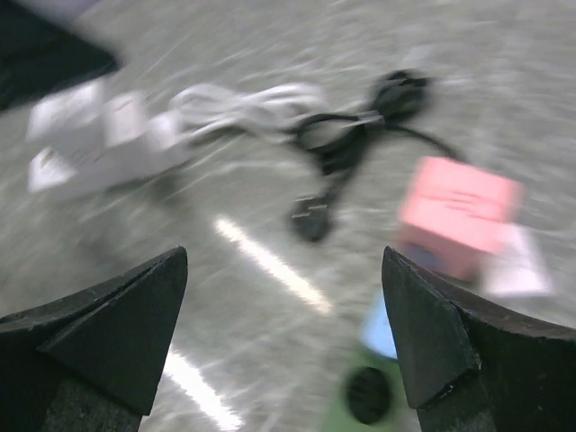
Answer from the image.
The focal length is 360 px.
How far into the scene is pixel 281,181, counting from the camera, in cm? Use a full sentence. As far as I can tell, pixel 281,181 is 36.7 cm from the camera.
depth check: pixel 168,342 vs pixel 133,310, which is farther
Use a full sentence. Given pixel 168,342 and pixel 133,310, the farther one from the lens is pixel 168,342.
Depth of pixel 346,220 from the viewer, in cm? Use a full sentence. Along the camera's viewing axis, pixel 346,220 is 34.0 cm out.
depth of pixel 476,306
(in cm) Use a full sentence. The range from the camera to pixel 476,306 is 8.6 cm.
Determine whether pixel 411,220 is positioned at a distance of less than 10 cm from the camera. no
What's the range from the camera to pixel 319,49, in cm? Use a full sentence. The scene depth at pixel 319,49 is 44.9 cm.
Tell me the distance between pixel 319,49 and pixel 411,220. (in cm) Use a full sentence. The distance of pixel 319,49 from pixel 411,220 is about 30.6 cm.
